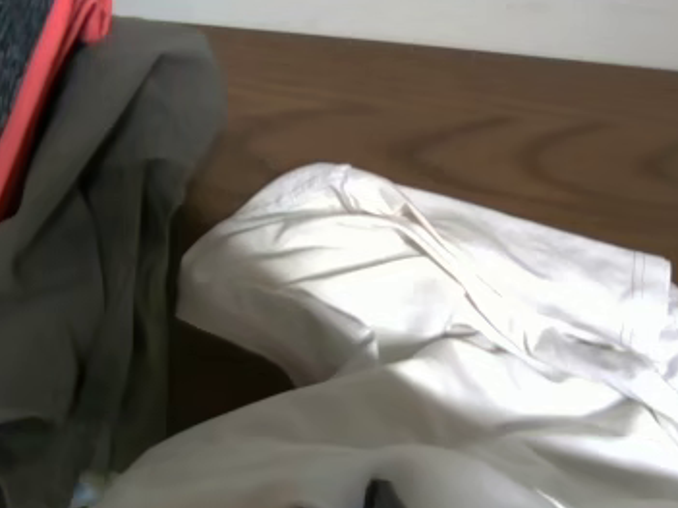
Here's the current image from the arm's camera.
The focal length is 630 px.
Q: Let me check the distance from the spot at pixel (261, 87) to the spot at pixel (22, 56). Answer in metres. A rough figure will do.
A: Approximately 0.17 m.
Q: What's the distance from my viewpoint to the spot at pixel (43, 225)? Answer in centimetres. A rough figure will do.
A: Approximately 25 cm.
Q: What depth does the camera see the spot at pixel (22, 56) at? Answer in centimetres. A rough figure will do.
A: Approximately 27 cm.
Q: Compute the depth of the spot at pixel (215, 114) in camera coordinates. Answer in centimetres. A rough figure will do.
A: Approximately 31 cm.
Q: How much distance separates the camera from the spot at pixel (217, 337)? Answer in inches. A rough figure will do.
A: Approximately 13 in.
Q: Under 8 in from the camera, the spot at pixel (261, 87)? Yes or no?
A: No.
